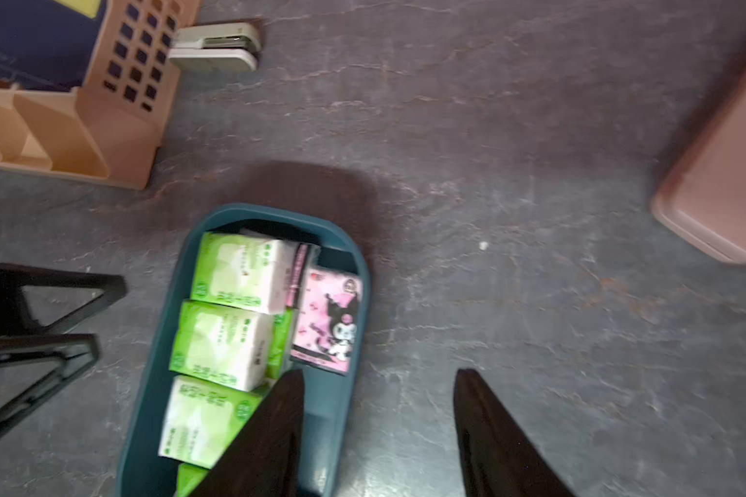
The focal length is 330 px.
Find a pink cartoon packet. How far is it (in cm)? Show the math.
Location: (333, 290)
Edges: (298, 315), (356, 325)
Size in the image = sqrt((356 - 298)^2 + (325 - 315)^2) = 59 px
True size ≈ 4.9 cm
Distance = focal length * true size / size in the image = 330 * 4.9 / 59 = 27.4 cm
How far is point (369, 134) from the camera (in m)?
0.326
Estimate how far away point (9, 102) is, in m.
0.334
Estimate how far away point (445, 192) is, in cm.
29.8
